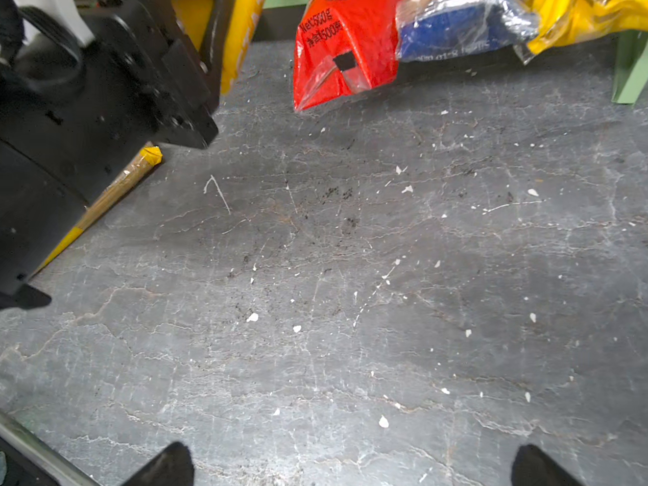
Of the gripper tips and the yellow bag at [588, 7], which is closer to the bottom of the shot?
the gripper tips
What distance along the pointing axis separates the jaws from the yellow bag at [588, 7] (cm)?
~14.1 cm
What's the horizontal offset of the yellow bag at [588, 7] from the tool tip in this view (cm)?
12.1 cm to the right
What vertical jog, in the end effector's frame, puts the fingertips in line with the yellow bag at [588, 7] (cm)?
12.3 cm up
